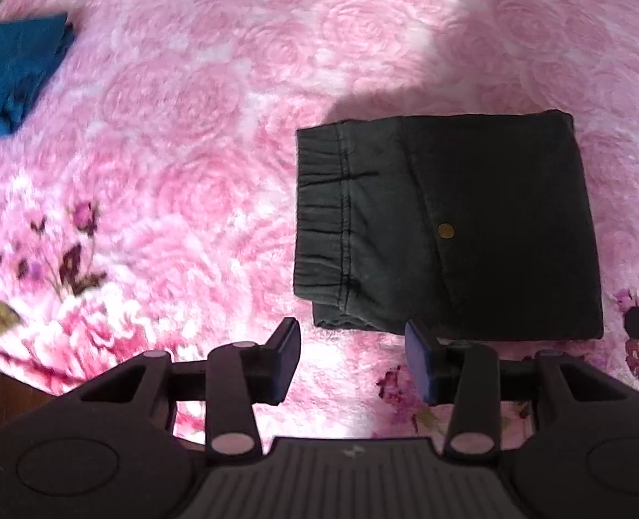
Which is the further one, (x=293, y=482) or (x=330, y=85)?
(x=330, y=85)

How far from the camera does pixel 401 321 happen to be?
0.310 metres

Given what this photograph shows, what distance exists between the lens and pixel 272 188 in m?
0.406

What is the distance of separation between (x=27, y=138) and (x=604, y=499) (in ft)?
2.082

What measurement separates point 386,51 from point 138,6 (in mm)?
410

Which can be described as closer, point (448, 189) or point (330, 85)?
point (448, 189)

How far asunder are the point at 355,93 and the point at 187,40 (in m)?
0.254

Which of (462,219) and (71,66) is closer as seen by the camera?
(462,219)

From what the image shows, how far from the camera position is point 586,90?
444 mm

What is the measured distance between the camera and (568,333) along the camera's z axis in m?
0.308

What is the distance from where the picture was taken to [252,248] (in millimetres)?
388

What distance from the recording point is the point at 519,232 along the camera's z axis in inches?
13.17

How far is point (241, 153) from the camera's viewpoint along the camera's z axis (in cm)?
42.3

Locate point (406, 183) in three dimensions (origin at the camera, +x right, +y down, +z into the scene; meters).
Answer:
(0.074, -0.064, 0.338)

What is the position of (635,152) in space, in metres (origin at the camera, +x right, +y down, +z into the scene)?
(0.420, -0.136, 0.411)

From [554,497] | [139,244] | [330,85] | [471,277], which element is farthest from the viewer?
[330,85]

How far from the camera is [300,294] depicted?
1.049ft

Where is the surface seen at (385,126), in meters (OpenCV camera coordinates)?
(0.059, -0.120, 0.354)

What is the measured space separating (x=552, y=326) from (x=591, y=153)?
254 mm

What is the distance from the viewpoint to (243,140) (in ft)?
1.404

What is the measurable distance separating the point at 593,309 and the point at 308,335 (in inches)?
10.49

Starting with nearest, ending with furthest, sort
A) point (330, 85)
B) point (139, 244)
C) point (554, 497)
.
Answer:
point (554, 497), point (139, 244), point (330, 85)

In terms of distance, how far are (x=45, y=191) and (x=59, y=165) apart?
3.8 centimetres
